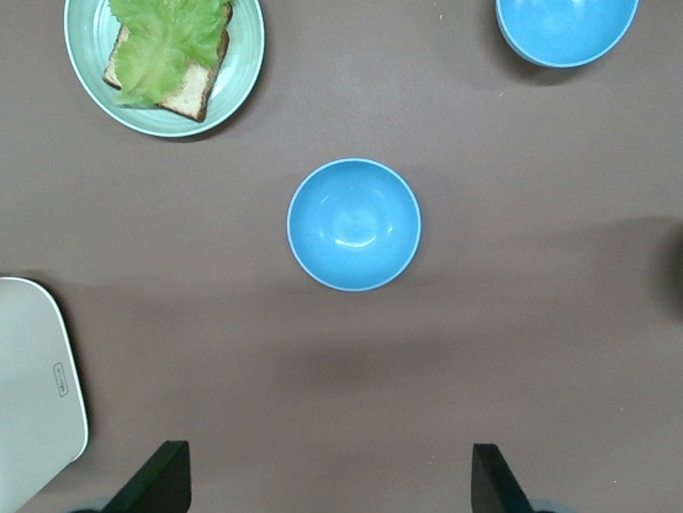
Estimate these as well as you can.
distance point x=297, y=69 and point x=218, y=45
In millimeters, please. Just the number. 81
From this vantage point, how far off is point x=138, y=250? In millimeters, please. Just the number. 551
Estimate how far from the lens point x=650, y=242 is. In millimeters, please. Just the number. 521
